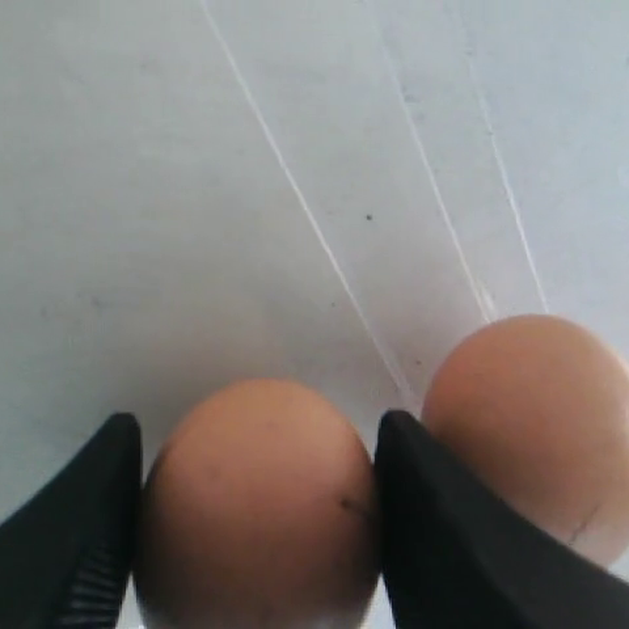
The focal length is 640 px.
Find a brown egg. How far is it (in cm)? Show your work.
Pixel: (260, 523)
Edges: (143, 504), (376, 504)
Size in the image = 376 - 143 = 233 px
Real size ≈ 3.6 cm
Distance = focal length · real size / size in the image = 640 · 3.6 / 233 = 9.9 cm
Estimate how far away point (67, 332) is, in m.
0.119
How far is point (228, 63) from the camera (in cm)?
11.1
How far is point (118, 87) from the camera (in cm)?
10.7
